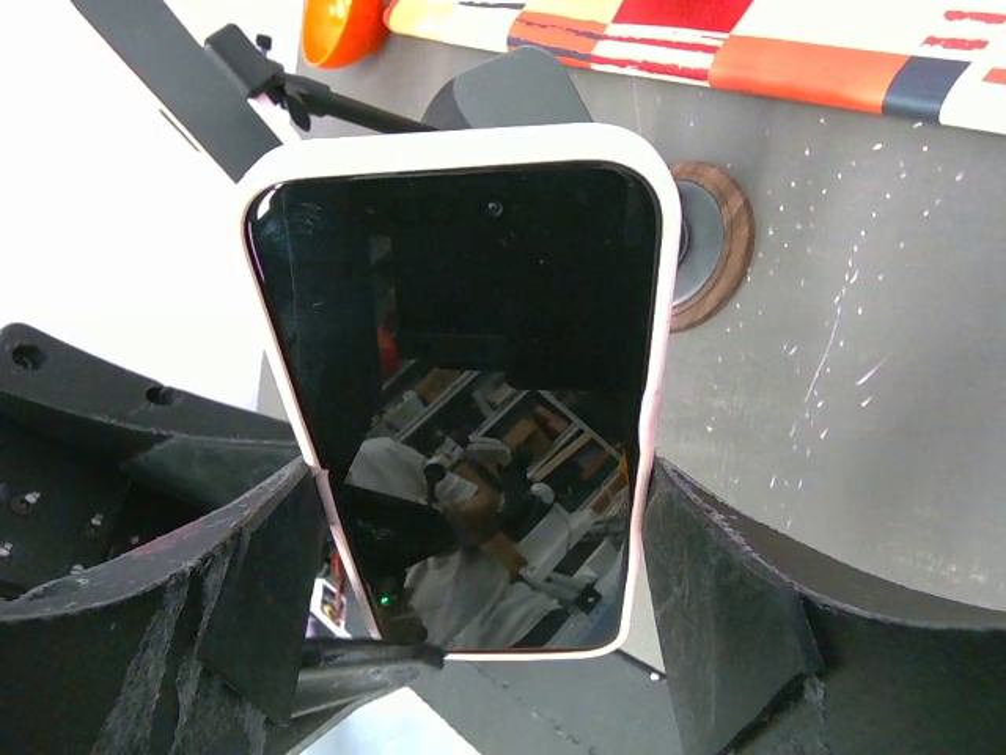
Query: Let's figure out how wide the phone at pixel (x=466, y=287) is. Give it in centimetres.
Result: It measures about 7.2 centimetres.
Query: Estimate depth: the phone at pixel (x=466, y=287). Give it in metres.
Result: 0.108 metres.
